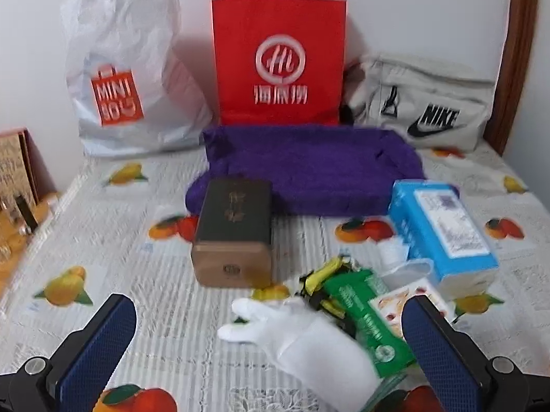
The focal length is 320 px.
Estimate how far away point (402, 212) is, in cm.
37.5
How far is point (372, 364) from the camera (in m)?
0.23
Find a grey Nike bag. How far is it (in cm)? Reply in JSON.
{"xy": [425, 101], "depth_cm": 53.4}
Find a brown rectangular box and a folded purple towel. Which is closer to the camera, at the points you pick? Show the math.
Brown rectangular box: at (234, 233), depth ≈ 31.7 cm
Folded purple towel: at (311, 165), depth ≈ 52.0 cm
Compare the depths: 31.7 < 52.0
Closer: brown rectangular box
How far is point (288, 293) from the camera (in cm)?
33.4
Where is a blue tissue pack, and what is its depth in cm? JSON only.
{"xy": [442, 234], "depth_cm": 32.0}
